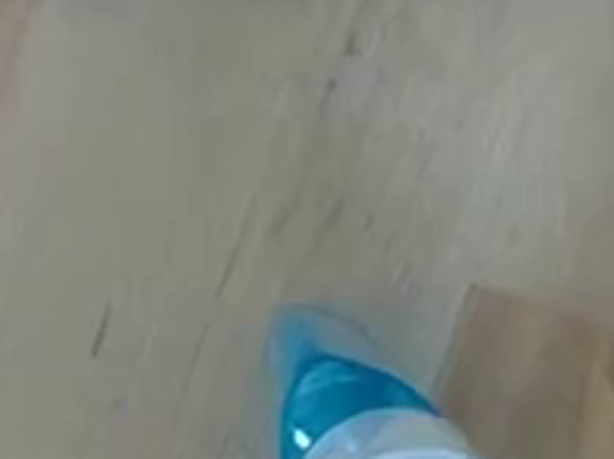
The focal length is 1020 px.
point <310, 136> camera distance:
17.8 cm
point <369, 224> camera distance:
17.8 cm
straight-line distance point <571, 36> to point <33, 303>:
10.4 cm
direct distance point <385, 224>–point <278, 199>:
1.9 cm
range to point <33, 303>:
17.6 cm
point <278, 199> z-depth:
17.8 cm
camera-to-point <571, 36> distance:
18.0 cm
